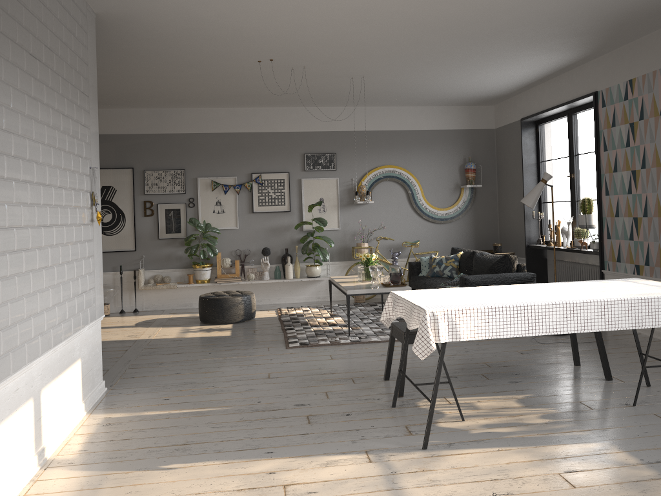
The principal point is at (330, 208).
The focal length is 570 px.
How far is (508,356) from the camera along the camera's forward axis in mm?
5138

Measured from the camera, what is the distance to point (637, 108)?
584cm

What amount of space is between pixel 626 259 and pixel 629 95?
5.66 feet

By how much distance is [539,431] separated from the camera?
134 inches

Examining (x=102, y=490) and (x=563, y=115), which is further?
(x=563, y=115)

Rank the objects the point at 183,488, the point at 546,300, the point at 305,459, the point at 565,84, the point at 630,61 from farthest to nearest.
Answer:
the point at 565,84, the point at 630,61, the point at 546,300, the point at 305,459, the point at 183,488

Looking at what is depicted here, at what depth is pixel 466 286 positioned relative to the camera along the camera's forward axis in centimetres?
631

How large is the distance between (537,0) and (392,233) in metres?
4.89

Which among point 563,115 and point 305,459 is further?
point 563,115

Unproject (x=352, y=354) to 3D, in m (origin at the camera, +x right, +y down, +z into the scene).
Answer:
(0.21, 1.37, 5.38)

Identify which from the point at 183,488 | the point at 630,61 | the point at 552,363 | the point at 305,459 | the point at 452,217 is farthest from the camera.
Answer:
the point at 452,217

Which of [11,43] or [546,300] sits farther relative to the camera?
[546,300]

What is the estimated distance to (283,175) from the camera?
28.7 ft

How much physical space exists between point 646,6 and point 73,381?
5332mm

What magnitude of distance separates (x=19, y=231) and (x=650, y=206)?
5524 mm

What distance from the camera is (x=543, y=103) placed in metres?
7.70

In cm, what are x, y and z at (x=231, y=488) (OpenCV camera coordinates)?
(-49, 137, 280)

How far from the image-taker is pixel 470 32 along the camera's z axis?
539 centimetres

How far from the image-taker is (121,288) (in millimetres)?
8284

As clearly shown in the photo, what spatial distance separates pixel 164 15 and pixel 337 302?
5.18 meters

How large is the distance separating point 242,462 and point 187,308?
18.6ft

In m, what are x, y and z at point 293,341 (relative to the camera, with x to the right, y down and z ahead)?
(-0.38, 1.38, 5.91)

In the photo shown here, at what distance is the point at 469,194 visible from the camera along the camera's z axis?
9.12 m
